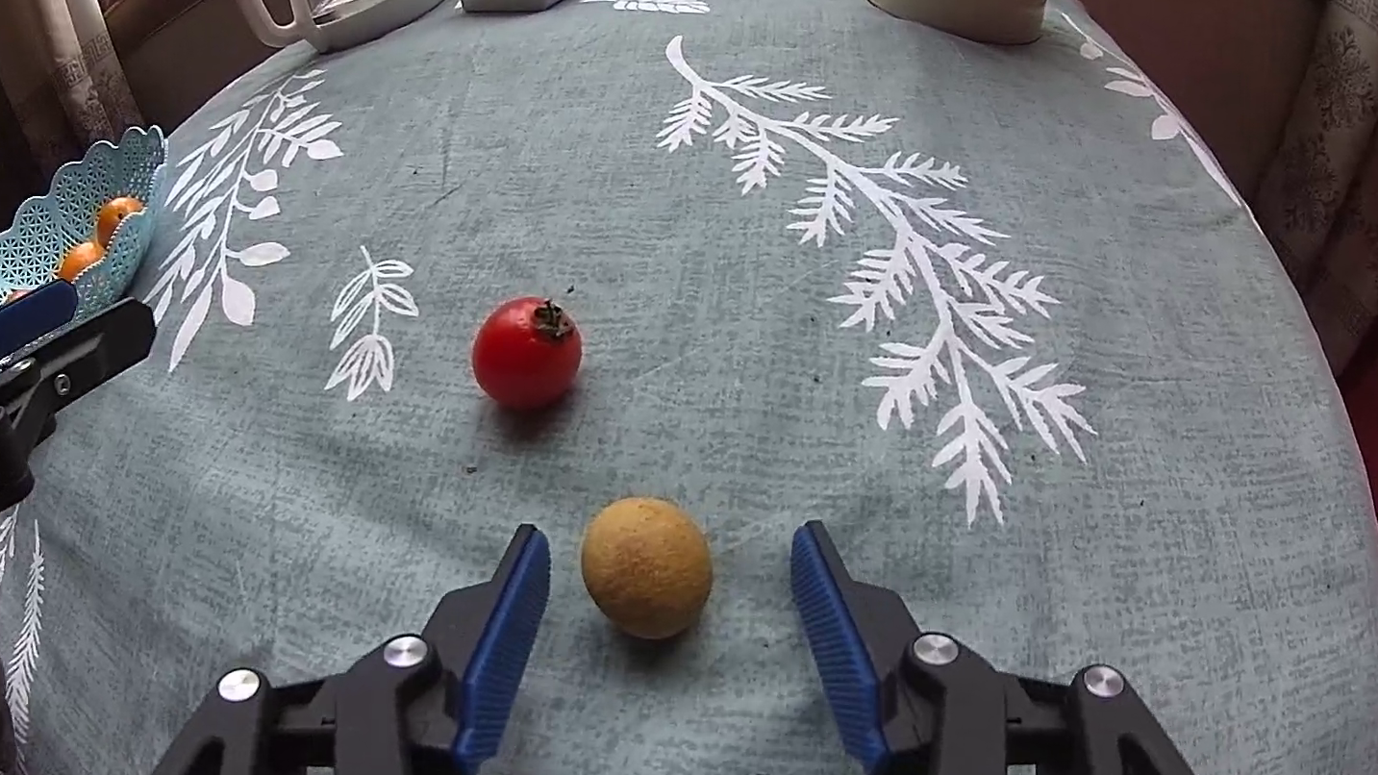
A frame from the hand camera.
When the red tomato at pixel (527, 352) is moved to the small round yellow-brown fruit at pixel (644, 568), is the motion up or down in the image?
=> Down.
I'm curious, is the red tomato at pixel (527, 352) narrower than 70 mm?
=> Yes.
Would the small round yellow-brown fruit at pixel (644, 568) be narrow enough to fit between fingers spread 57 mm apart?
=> Yes.
